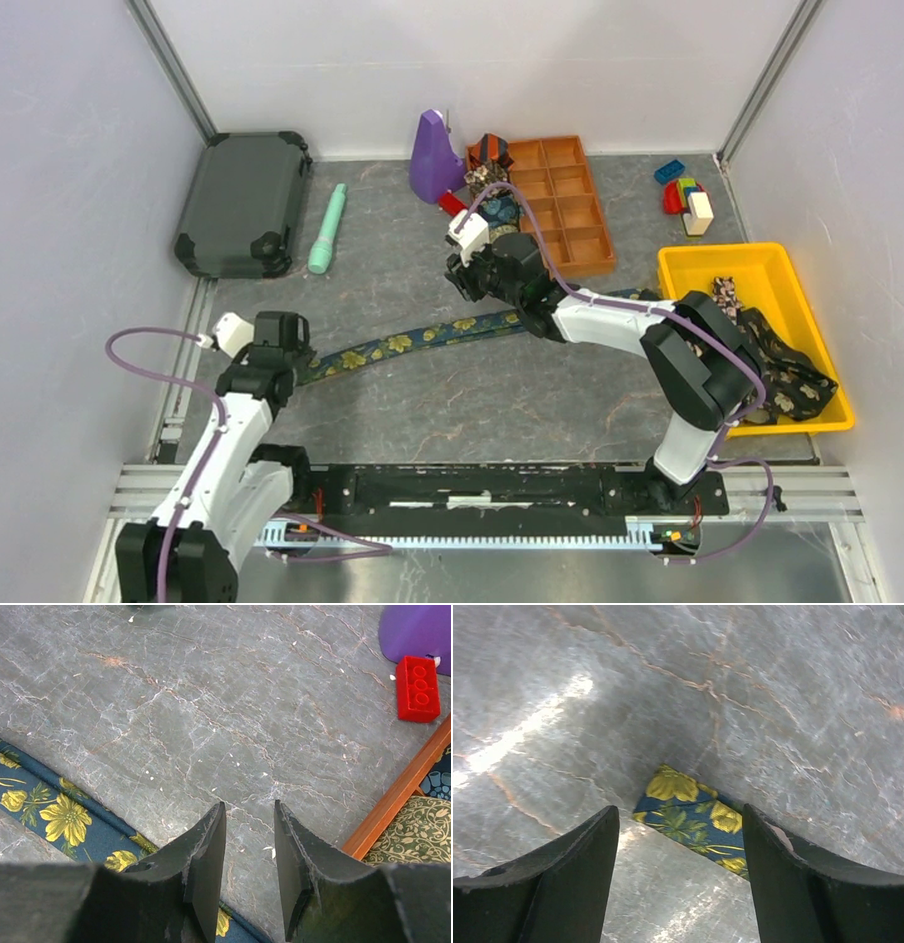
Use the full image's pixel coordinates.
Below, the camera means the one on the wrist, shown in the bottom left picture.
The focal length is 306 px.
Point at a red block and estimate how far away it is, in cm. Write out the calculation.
Position in the image: (417, 688)
Opposite edges: (415, 656), (419, 722)
Size in pixels = √((419 - 415)² + (722 - 656)²) = 66 px
Real size ≈ 6.8 cm
Depth = focal length × real size / size in pixels = 306 × 6.8 / 66 = 31.5 cm
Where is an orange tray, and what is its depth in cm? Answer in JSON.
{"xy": [413, 781], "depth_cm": 23.2}
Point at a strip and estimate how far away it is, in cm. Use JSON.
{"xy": [33, 795], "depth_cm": 23.9}
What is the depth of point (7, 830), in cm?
24.7
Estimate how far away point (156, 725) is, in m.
0.287
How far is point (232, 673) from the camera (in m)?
0.312
